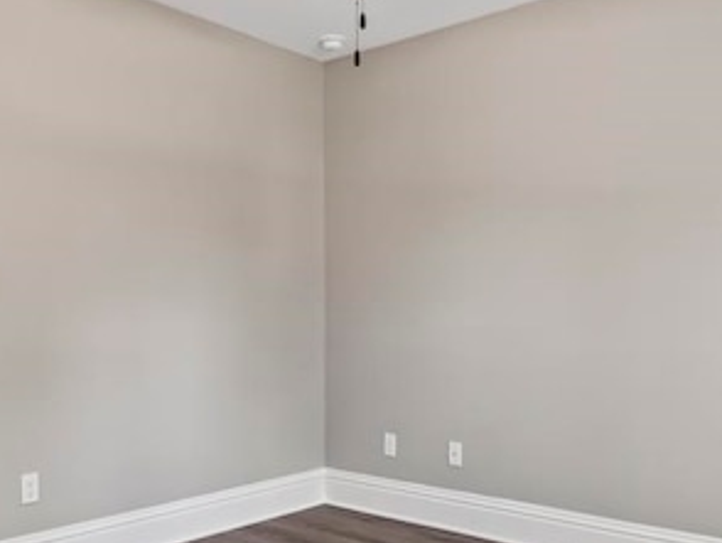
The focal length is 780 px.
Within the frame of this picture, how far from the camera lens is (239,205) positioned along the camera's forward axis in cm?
415

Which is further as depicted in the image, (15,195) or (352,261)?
(352,261)

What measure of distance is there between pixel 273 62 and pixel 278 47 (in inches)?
3.4

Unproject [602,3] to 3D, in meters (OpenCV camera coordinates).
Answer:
(1.07, -1.17, 3.37)

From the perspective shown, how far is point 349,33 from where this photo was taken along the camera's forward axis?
4101 mm

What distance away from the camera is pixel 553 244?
3.51 meters

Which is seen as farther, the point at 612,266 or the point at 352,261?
the point at 352,261

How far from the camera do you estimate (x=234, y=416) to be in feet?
13.4

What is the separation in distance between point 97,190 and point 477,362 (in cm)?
191

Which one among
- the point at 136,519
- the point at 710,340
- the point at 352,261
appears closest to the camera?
the point at 710,340

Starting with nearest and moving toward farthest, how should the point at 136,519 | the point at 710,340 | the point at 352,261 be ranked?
the point at 710,340
the point at 136,519
the point at 352,261

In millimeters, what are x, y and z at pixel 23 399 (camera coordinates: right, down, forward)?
(-1347, 523, 3318)

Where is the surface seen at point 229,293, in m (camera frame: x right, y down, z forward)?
(-0.65, 0.12, 4.08)

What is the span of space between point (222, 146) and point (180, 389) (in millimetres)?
1231

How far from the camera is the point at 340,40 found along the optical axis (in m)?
4.19

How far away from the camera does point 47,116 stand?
136 inches

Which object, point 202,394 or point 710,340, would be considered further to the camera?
point 202,394

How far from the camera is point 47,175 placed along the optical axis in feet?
11.3

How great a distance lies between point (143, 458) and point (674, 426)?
2369 mm

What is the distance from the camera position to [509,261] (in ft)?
12.1

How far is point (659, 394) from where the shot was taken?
3116 millimetres

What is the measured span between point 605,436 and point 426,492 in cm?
107

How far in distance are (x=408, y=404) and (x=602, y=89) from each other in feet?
6.02
